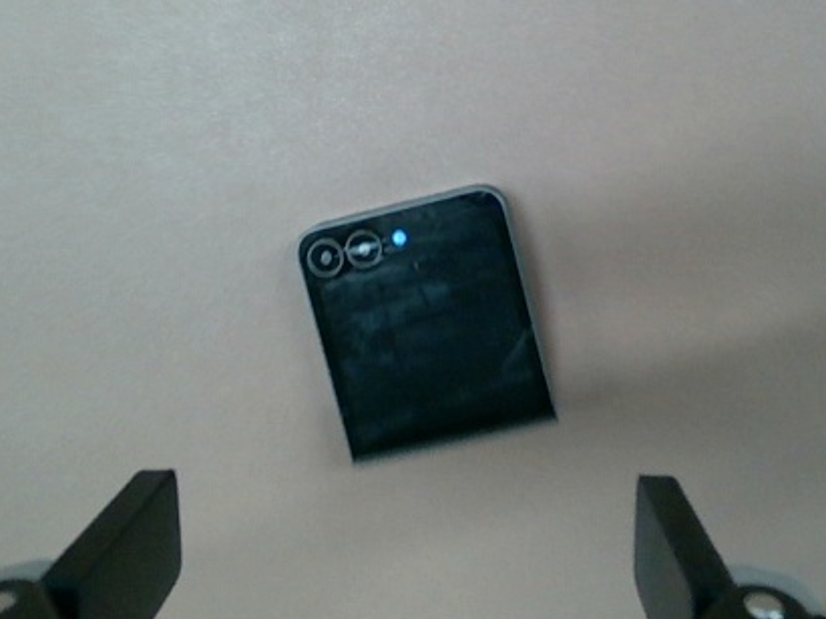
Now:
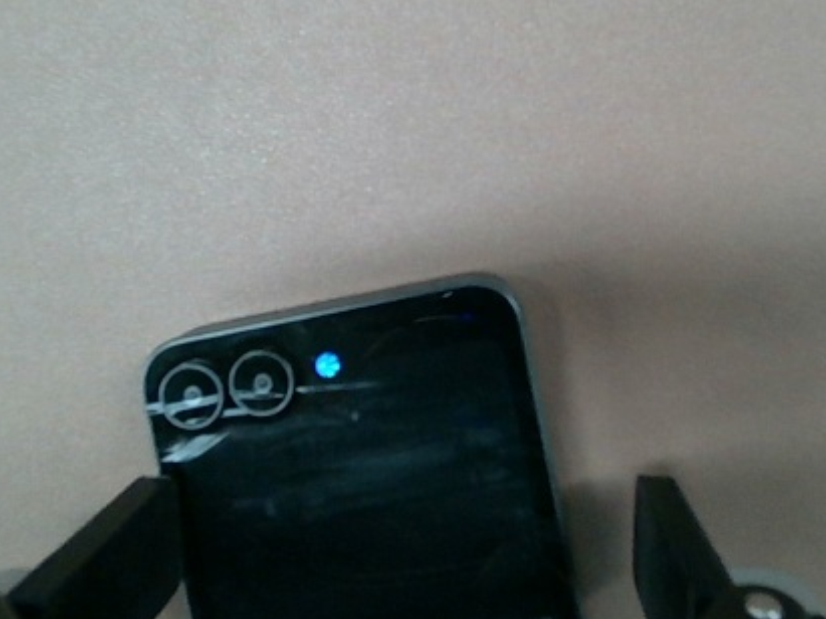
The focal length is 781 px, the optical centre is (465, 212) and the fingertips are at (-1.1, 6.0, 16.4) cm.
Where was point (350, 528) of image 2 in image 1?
[419, 333]
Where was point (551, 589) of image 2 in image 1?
[529, 360]
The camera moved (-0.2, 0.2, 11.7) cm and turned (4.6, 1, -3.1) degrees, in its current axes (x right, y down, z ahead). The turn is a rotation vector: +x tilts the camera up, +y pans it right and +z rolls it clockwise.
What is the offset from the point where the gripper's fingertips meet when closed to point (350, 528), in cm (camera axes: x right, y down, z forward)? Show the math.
In image 1: (419, 333)
Lens distortion: small
With the camera's turn undone = (419, 333) rotated by (-4.6, -1, 3.1) degrees = (396, 395)
Parallax in y = 395 - 528 = -133 px
Pixels from centre = 395 - 212 = 183 px
Depth = (focal length × move down - pixels from centre × move ahead) / parallax = (781 × 0.2 - 183 × 11.7) / (-133) = (156.2 - 2141.1) / (-133) = -1984.9 / (-133) = 14.9 cm
Right of the camera = (x - centre x) × depth / focal length = (350 - 465) × 14.9 / 781 = -2.2 cm
Down from the camera = (y - centre y) × depth / focal length = (528 - 212) × 14.9 / 781 = 6.0 cm
From the fingertips = (right, down, depth) - fingertips = (-2.2, 6.0, 14.9) - (-1.1, 6.0, 16.4) = (-1.1, 0.0, -1.5) cm
If I closed now, would that point be between the fingertips? yes
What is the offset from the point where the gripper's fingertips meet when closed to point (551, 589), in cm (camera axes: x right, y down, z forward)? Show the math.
In image 1: (529, 360)
Lens distortion: small
With the camera's turn undone = (529, 360) rotated by (-4.6, -1, 3.1) degrees = (506, 429)
Parallax in y = 429 - 589 = -160 px
Pixels from centre = 429 - 212 = 217 px
Depth = (focal length × move down - pixels from centre × move ahead) / parallax = (781 × 0.2 - 217 × 11.7) / (-160) = (156.2 - 2538.9) / (-160) = -2382.7 / (-160) = 14.9 cm
Right of the camera = (x - centre x) × depth / focal length = (551 - 465) × 14.9 / 781 = 1.6 cm
Down from the camera = (y - centre y) × depth / focal length = (589 - 212) × 14.9 / 781 = 7.2 cm
From the fingertips = (right, down, depth) - fingertips = (1.6, 7.2, 14.9) - (-1.1, 6.0, 16.4) = (2.7, 1.2, -1.5) cm
If I closed now, would that point be between the fingertips? maybe
